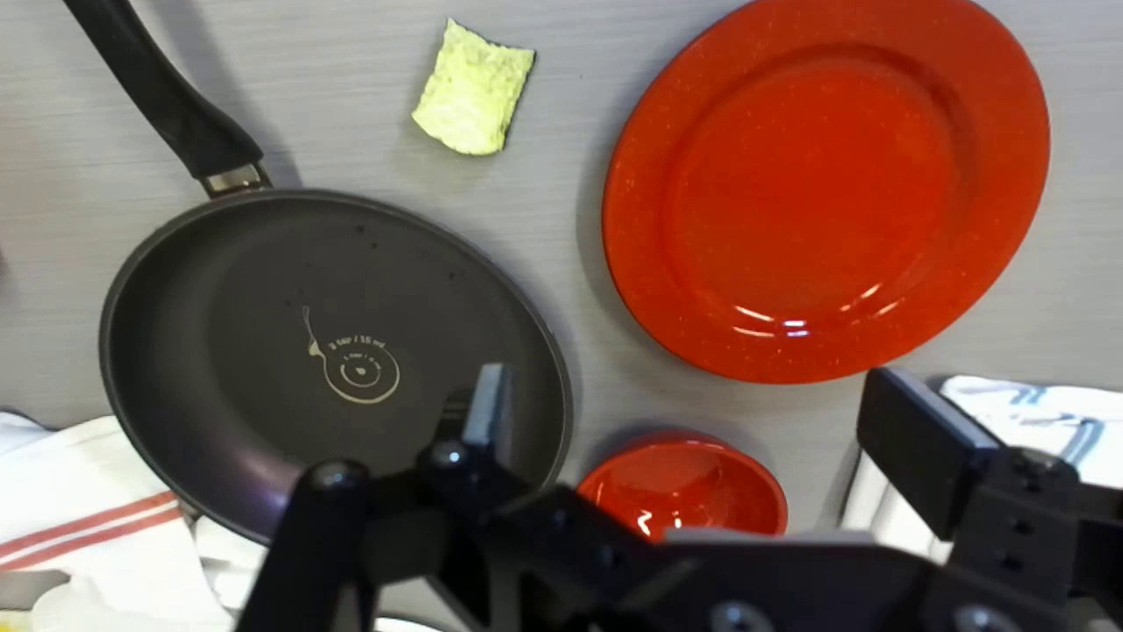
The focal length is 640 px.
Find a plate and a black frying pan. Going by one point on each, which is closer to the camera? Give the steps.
Plate: at (825, 193), depth ≈ 40.6 cm
Black frying pan: at (325, 350), depth ≈ 47.7 cm
Depths: 40.6 < 47.7
Closer to the camera: plate
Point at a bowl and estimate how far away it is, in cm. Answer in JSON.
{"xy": [688, 491], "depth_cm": 53.8}
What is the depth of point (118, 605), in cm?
55.3
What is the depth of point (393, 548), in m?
0.110
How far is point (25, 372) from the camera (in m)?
0.509
